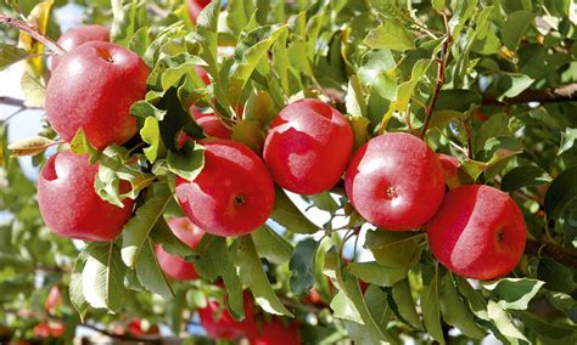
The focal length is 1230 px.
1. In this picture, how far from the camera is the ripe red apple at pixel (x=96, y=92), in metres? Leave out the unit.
0.913
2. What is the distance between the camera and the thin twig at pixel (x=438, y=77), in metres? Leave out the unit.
0.947
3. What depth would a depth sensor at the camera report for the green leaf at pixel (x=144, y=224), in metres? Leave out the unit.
0.961
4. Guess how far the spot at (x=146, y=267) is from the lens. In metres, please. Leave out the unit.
0.979
